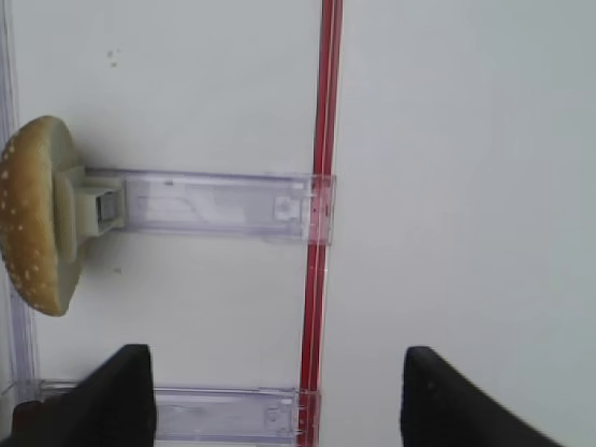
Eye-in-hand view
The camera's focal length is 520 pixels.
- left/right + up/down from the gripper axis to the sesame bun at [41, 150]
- It's 90 millimetres to the left and 32 millimetres up in the gripper's frame.
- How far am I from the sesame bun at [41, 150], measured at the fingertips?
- It measures 140 millimetres.
